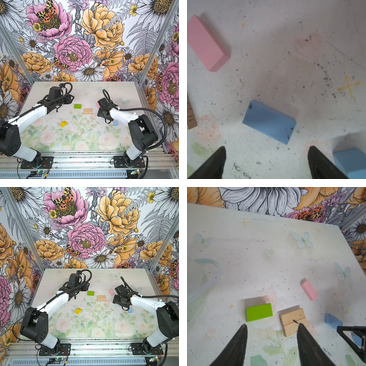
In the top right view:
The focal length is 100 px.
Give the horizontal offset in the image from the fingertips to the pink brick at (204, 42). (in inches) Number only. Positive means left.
3.0
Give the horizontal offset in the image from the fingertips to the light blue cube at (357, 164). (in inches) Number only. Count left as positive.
-3.7
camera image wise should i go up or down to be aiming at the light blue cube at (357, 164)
down
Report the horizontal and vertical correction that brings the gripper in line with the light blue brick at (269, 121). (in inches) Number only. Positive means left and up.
[-0.2, 0.3]
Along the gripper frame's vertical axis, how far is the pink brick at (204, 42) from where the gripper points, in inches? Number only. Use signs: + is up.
3.4
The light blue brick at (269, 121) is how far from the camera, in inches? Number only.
4.7
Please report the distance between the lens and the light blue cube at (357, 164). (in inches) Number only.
4.1
